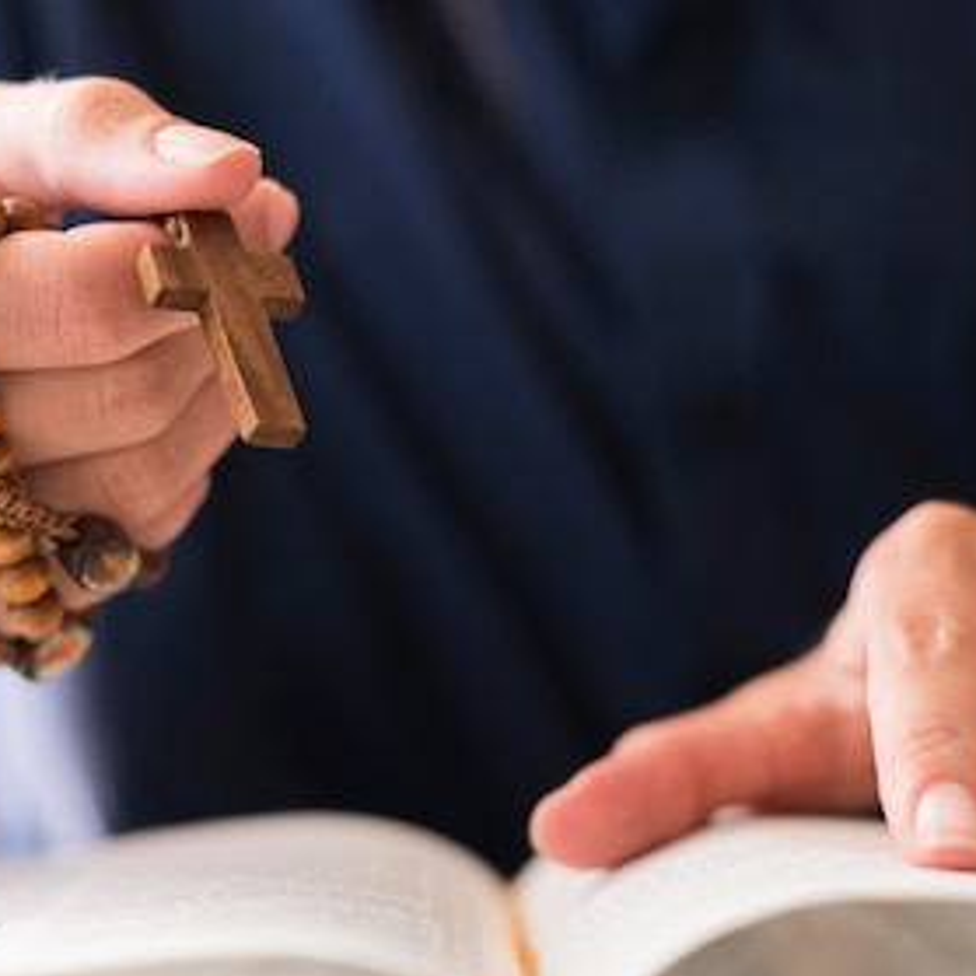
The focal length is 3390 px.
the wooden cross longest dimension - 4.2cm
the wooden cross camera range - 55.9cm
